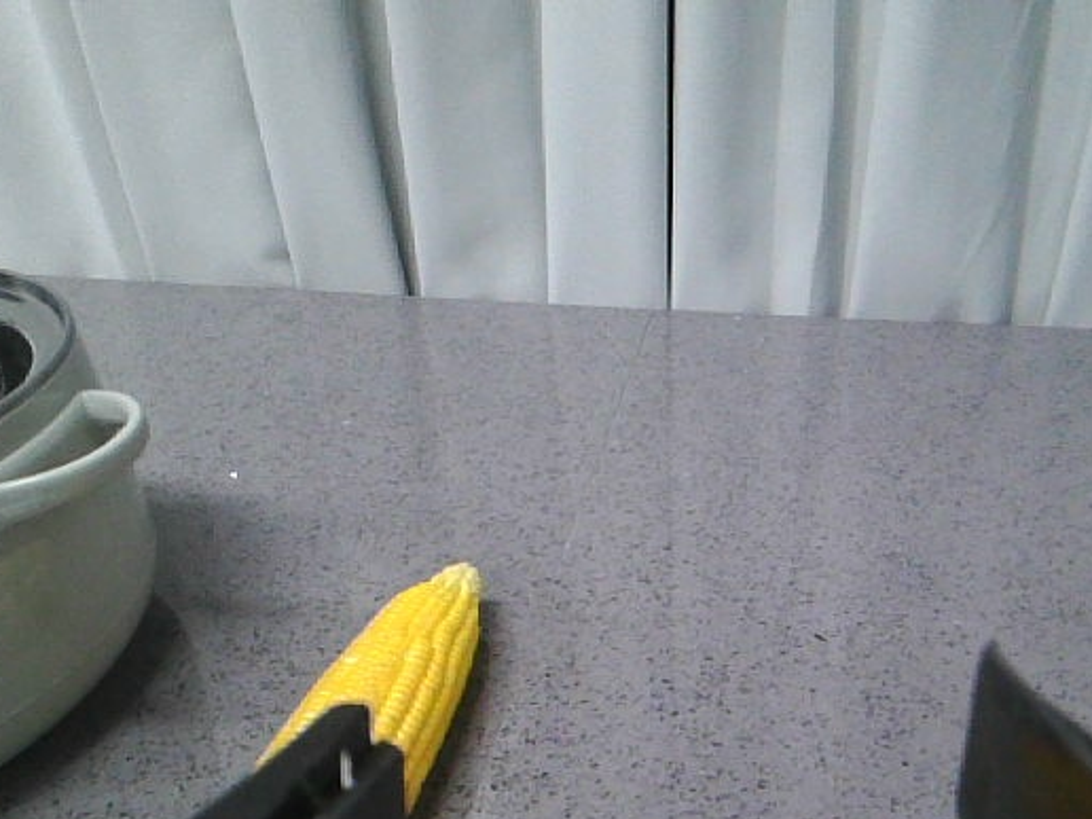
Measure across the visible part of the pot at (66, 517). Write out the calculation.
Real span ≈ 14.8 cm
Edges: (69, 312), (69, 707)
Span in pixels = 707 - 312 = 395 px
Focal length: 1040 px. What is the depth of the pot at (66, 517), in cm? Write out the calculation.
Distance from the camera = focal length · real span / span in pixels = 1040 · 14.8 / 395 = 39.0 cm
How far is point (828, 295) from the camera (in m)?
0.765
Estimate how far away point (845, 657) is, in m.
0.443
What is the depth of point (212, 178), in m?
0.768
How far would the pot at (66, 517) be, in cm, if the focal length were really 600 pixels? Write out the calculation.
Distance from the camera = focal length · real span / span in pixels = 600 · 14.8 / 395 = 22.5 cm
